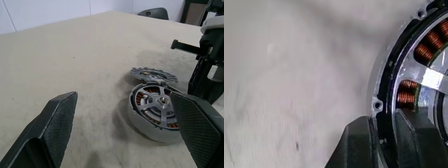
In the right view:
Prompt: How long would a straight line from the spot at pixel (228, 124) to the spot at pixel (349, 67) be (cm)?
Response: Just about 5.9 cm.

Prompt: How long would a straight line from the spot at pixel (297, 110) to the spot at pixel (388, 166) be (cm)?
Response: Just about 4.9 cm.

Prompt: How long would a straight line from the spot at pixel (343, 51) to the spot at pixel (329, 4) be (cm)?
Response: Just about 2.2 cm.

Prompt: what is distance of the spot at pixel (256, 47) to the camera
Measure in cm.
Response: The depth is 13.0 cm.

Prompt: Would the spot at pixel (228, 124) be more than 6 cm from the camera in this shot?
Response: Yes

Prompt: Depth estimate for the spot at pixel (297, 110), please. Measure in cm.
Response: The camera is 13.1 cm from the spot at pixel (297, 110).

